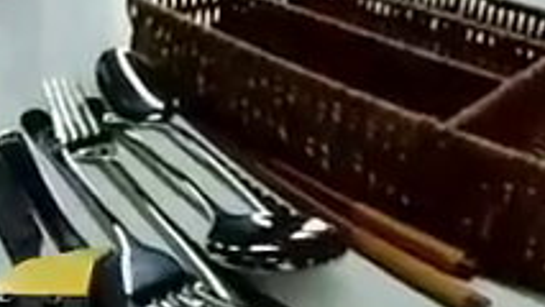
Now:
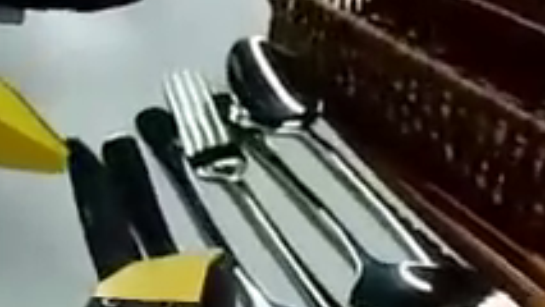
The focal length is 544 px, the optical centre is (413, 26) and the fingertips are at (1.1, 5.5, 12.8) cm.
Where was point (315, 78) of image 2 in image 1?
[171, 79]
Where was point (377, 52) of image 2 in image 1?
[225, 55]
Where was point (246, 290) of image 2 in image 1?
[121, 238]
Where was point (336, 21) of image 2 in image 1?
[189, 29]
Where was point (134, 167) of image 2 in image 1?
[22, 155]
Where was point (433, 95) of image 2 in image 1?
[269, 81]
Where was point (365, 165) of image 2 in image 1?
[216, 147]
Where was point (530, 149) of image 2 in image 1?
[347, 116]
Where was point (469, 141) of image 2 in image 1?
[299, 122]
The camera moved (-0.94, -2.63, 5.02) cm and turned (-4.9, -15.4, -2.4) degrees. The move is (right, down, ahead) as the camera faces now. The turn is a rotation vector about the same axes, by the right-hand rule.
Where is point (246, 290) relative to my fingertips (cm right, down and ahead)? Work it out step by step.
Match in image 1: (121, 238)
Lens distortion: large, but it has little effect on this depth
Corrected for the turn = (121, 238) rotated by (4.9, 15.4, 2.4) degrees = (288, 160)
Disparity in y = 160 - 290 = -130 px
Pixels from centre = 160 - 26 = 134 px
Depth = (focal length · move down - pixels from centre · move ahead) / disparity = (544 · (-2.63) - 134 · 5.02) / (-130) = (-1430.72 - 672.68) / (-130) = -2103.4 / (-130) = 16.2 cm
Right of the camera ≈ -5.6 cm
Down from the camera ≈ 9.0 cm
Offset = (right, down, depth) - fingertips = (-5.6, 9.0, 16.2) - (1.1, 5.5, 12.8) = (-6.7, 3.5, 3.4) cm
Between the fingers? no
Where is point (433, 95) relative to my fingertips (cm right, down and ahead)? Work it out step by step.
Match in image 1: (269, 81)
Lens distortion: small
Corrected for the turn = (269, 81) rotated by (4.9, 15.4, 2.4) degrees = (418, 30)
Disparity in y = 30 - 95 = -65 px
Pixels from centre = 30 - 26 = 4 px
Depth = (focal length · move down - pixels from centre · move ahead) / disparity = (544 · (-2.63) - 4 · 5.02) / (-65) = (-1430.72 - 20.08) / (-65) = -1450.8 / (-65) = 22.3 cm
Right of the camera = (x - centre x) · depth / focal length = (433 - 413) · 22.3 / 544 = 0.8 cm
Down from the camera = (y - centre y) · depth / focal length = (95 - 26) · 22.3 / 544 = 2.8 cm
Offset = (right, down, depth) - fingertips = (0.8, 2.8, 22.3) - (1.1, 5.5, 12.8) = (-0.3, -2.7, 9.5) cm
Between the fingers? no
